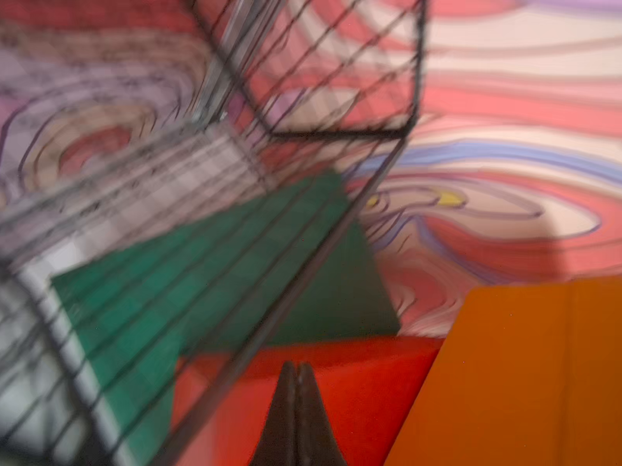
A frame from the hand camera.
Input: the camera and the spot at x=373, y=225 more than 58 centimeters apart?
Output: no
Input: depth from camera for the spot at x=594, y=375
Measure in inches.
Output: ~6.3 inches
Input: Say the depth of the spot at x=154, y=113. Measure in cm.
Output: ~36.0 centimeters
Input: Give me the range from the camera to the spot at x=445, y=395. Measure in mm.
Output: ~191 millimeters
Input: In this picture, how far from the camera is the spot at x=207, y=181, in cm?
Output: ~38.0 centimeters
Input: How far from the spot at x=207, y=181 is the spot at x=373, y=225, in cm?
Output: ~26.9 centimeters
